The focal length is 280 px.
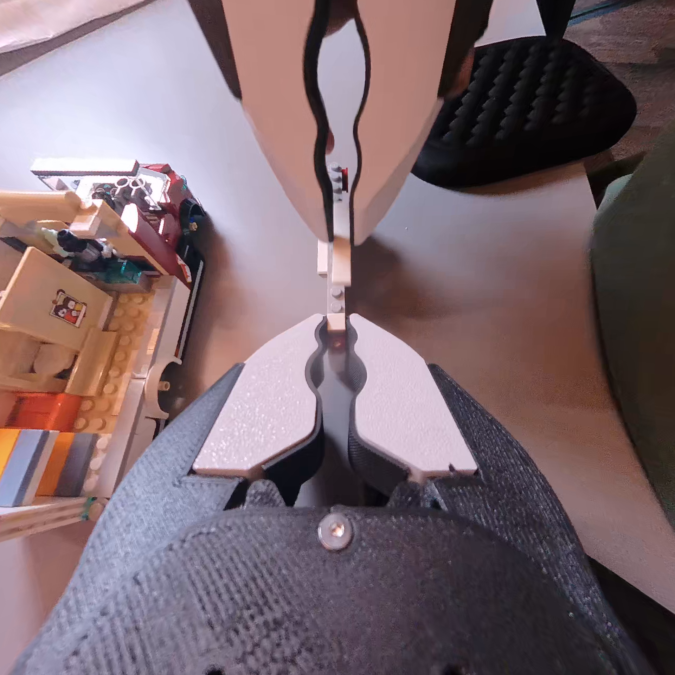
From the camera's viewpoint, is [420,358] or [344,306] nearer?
[420,358]

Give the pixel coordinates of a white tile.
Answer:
[322,261]

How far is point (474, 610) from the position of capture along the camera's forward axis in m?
0.041

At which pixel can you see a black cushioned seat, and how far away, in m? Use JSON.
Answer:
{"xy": [529, 117], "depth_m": 0.199}

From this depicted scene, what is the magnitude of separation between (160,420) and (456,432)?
13.8cm

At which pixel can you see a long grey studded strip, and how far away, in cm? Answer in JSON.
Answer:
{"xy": [337, 297], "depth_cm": 12.8}

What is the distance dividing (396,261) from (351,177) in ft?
0.262

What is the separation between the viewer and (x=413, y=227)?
0.192 meters

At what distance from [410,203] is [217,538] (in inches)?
8.35

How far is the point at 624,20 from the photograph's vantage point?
64.04 inches

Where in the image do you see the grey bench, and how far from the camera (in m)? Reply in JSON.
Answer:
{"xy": [474, 291], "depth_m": 0.173}

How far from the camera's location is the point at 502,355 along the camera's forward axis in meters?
0.158

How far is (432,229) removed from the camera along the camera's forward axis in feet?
0.628

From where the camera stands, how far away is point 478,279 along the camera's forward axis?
177 mm

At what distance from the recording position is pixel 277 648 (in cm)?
3.8

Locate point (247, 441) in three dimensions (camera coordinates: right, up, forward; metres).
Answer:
(-0.022, -0.026, 0.070)

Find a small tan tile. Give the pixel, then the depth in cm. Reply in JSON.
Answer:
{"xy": [336, 323], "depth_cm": 12.3}

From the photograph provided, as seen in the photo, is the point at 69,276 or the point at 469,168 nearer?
the point at 69,276

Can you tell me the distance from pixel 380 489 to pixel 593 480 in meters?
0.129

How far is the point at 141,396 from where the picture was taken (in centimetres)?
12.8

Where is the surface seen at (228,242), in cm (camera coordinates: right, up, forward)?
(-7.3, 6.4, 19.1)

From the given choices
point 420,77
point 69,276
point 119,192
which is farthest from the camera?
point 119,192
